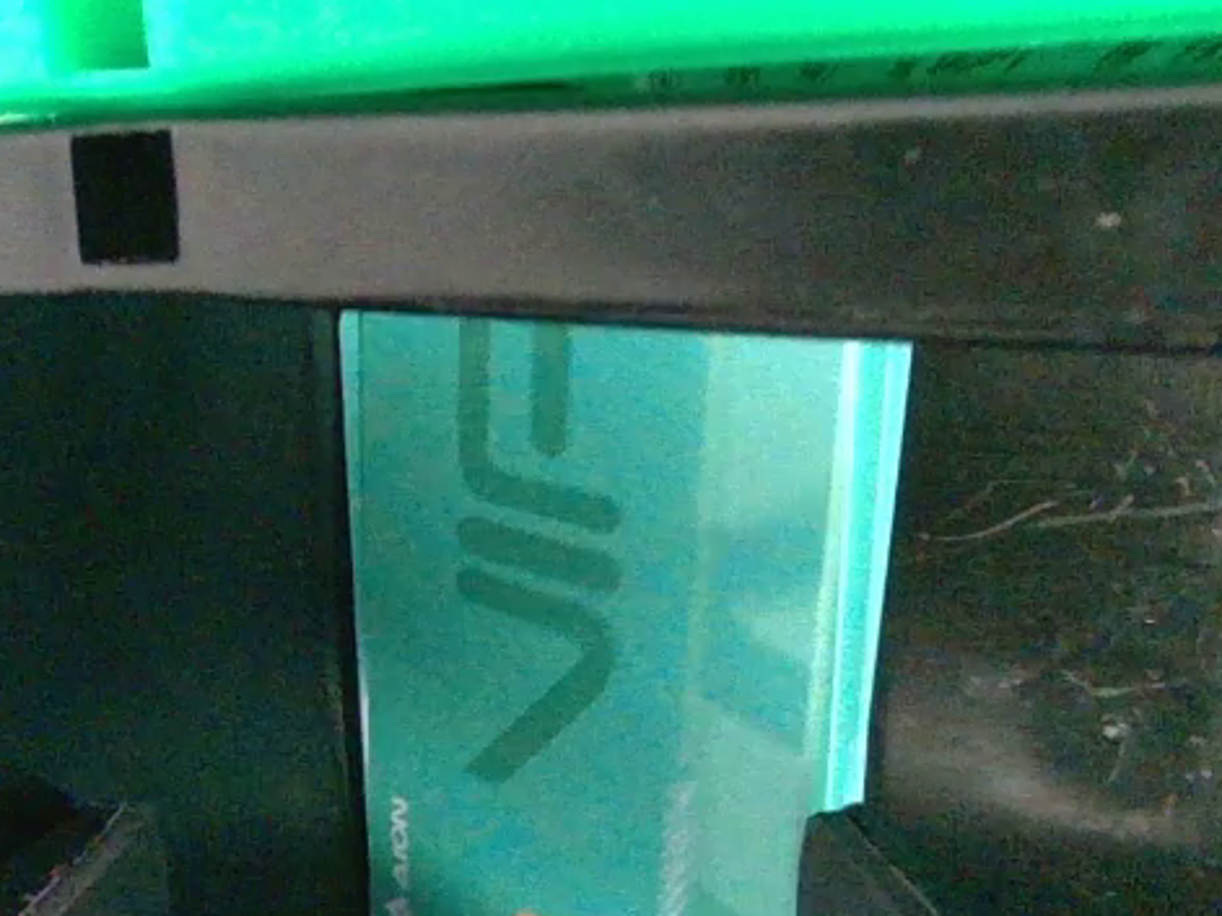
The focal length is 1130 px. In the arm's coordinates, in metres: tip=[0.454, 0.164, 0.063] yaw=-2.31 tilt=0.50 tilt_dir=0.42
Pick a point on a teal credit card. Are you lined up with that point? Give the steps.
Teal credit card: pixel (623, 481)
Going straight down, the gripper lands at: (606, 722)
Error right in the picture ≈ 0.001 m
Error up in the picture ≈ 0.027 m
Picture right, in the arm's axes = (cos(yaw), sin(yaw)) = (cos(-2.31), sin(-2.31)) = (-0.674, -0.739)
Picture up, in the arm's axes = (-sin(yaw), cos(yaw)) = (0.739, -0.674)
Move = error right × picture right + error up × picture up = 0.001 × (-0.674, -0.739) + 0.027 × (0.739, -0.674) = (0.019, -0.019) m
Target = tip + move = (0.454, 0.164) + (0.019, -0.019) = (0.473, 0.145) m
Length of the move = √(0.019² + (-0.019)²) = 0.027 m
Lined up (within 0.02 m)? 0.027 ≥ 0.02, so no
